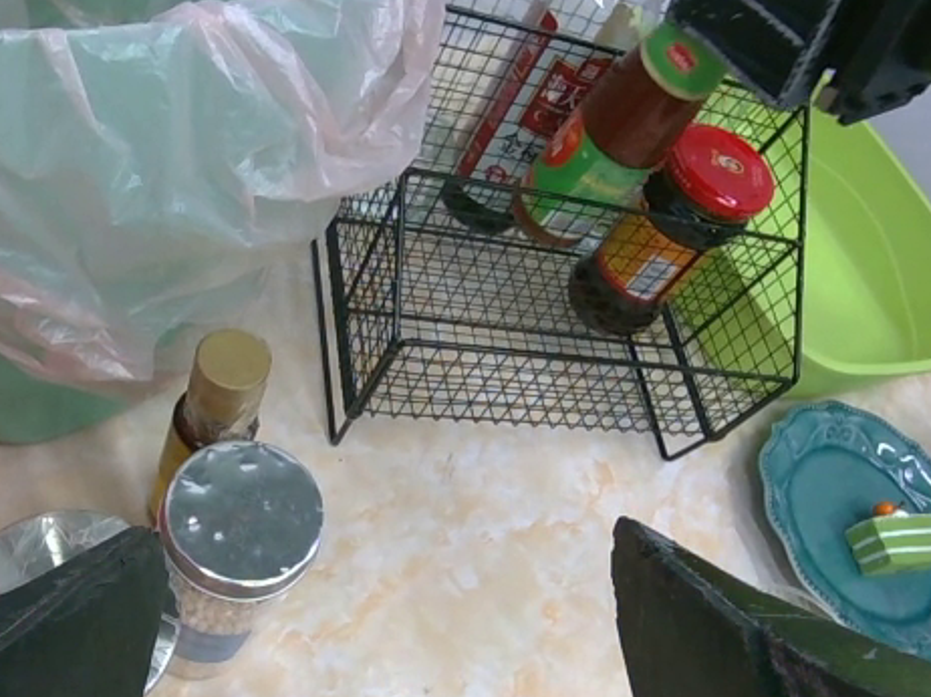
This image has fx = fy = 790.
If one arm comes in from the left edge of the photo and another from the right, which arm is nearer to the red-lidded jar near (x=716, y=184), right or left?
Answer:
right
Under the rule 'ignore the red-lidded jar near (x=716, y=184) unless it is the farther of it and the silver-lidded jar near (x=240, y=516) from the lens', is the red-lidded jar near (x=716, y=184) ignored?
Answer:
no
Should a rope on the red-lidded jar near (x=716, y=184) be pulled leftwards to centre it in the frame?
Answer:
yes
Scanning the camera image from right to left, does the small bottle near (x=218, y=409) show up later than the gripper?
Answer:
yes
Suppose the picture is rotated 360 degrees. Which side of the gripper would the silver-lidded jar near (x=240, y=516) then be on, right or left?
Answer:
left
